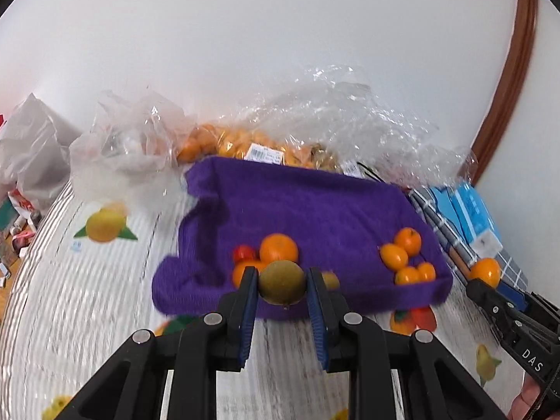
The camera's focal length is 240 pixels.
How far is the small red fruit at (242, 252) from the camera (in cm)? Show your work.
Physical size ≈ 2.3 cm
Edges: (232, 255), (254, 250)
Size in the image = √((254 − 232)² + (255 − 250)²) = 23 px
Distance from the camera = focal length × physical size ÷ size in the image = 240 × 2.3 ÷ 23 = 24.0 cm
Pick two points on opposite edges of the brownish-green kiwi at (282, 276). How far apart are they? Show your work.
Physical size ≈ 2.3 cm
Edges: (282, 260), (282, 305)
Size in the image = 305 − 260 = 45 px
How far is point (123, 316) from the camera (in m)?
0.169
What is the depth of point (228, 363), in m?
0.065
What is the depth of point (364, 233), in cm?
33.0
